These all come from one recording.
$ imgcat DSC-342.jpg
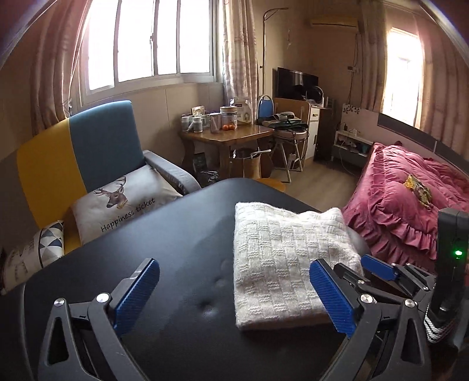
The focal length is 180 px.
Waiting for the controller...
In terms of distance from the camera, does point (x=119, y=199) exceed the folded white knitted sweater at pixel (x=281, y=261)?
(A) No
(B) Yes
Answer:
(B)
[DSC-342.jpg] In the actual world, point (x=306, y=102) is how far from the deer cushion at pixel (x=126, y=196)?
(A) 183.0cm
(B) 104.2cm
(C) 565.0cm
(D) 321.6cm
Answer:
(A)
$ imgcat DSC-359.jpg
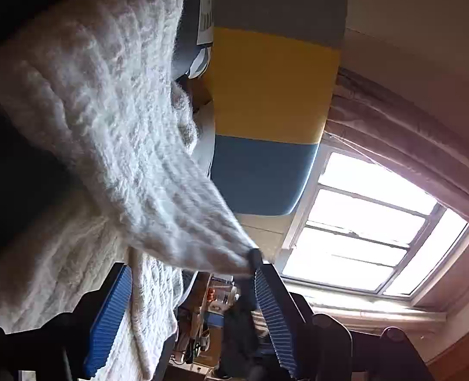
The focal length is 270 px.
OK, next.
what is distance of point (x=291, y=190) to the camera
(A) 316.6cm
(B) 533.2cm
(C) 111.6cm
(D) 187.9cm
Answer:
(C)
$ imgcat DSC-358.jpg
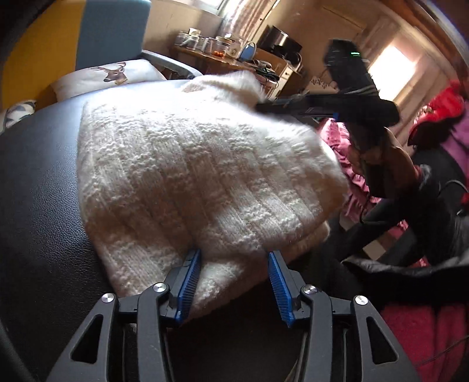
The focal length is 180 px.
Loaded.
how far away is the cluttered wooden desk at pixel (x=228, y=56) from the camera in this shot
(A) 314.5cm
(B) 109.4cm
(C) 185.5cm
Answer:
(B)
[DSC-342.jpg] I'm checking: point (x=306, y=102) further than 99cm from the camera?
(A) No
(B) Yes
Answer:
(B)
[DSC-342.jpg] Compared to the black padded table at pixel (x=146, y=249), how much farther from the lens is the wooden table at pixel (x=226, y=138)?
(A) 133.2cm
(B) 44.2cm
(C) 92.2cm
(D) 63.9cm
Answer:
(D)
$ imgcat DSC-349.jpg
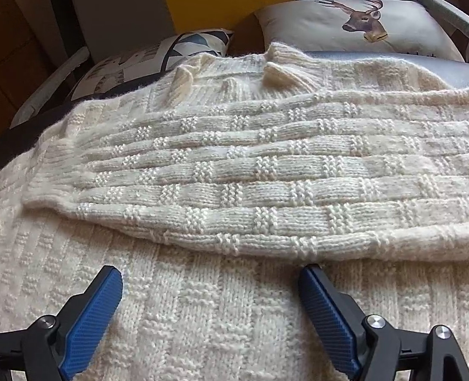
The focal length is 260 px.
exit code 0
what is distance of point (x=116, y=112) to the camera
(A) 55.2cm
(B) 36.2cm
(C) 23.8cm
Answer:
(C)
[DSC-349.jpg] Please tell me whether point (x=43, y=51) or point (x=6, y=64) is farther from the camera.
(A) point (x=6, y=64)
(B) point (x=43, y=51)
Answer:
(B)
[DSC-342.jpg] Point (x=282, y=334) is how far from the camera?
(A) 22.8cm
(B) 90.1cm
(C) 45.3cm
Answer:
(A)
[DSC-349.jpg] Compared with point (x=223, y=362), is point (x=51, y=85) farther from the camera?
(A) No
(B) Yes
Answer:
(B)
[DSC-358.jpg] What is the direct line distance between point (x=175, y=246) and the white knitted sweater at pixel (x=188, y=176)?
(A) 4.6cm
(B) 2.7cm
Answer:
(A)
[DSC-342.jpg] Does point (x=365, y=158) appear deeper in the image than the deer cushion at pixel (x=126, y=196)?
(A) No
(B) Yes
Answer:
(B)
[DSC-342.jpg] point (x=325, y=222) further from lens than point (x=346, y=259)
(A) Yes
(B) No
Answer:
(A)
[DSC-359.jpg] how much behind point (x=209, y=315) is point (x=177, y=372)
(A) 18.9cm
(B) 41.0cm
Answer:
(B)
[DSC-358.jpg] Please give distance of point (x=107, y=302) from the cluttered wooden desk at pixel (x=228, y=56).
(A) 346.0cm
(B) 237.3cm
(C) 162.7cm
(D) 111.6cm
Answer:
(C)
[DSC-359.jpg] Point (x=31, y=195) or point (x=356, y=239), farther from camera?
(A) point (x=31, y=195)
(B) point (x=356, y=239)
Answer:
(B)
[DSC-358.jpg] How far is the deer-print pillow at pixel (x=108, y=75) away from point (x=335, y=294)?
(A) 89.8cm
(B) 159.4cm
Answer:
(A)
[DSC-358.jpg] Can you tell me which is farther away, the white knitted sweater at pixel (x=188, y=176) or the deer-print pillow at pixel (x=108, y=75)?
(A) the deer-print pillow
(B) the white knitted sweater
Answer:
(A)
